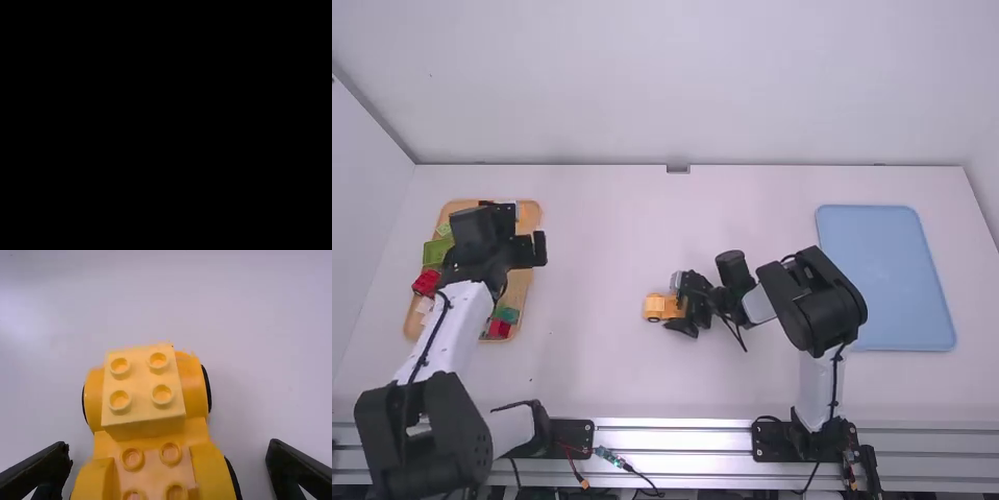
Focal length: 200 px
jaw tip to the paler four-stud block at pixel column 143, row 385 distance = 35 mm
